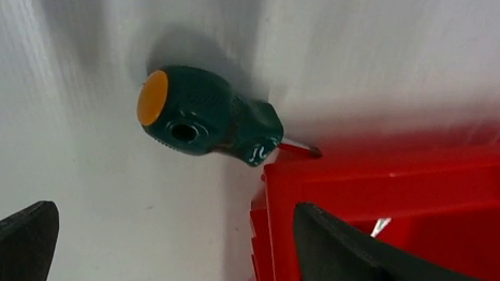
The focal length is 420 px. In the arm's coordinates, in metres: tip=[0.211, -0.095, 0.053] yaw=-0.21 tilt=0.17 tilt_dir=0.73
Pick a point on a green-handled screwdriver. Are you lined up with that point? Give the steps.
Green-handled screwdriver: pixel (190, 108)
Where the gripper would land: (164, 115)
Offset right in the picture ~ 0.009 m
Offset up in the picture ~ 0.024 m
Picture right, in the arm's axes = (cos(yaw), sin(yaw)) = (cos(-0.21), sin(-0.21)) = (0.978, -0.208)
Picture up, in the arm's axes = (-sin(yaw), cos(yaw)) = (0.208, 0.978)
Move = offset right * picture right + offset up * picture up = 0.009 * (0.978, -0.208) + 0.024 * (0.208, 0.978) = (0.014, 0.022) m
New position = tip + move = (0.211, -0.095) + (0.014, 0.022) = (0.225, -0.073) m
Distance to move = sqrt(0.014**2 + 0.022**2) = 0.026 m
Lined up (within 0.02 m)? 0.026 >= 0.02, so no
